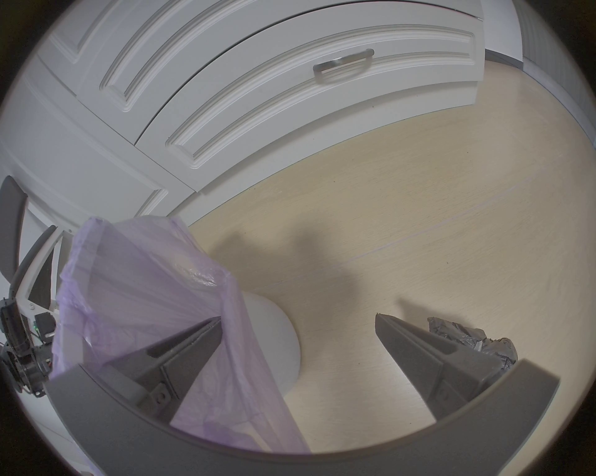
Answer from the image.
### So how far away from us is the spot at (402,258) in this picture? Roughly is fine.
The spot at (402,258) lies at roughly 20 cm from the camera.

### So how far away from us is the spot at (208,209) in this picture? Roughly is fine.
The spot at (208,209) lies at roughly 42 cm from the camera.

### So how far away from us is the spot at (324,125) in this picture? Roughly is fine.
The spot at (324,125) lies at roughly 28 cm from the camera.

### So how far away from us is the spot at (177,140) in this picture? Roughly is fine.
The spot at (177,140) lies at roughly 23 cm from the camera.

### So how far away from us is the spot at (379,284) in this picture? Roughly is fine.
The spot at (379,284) lies at roughly 20 cm from the camera.

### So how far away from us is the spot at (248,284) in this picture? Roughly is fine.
The spot at (248,284) lies at roughly 29 cm from the camera.

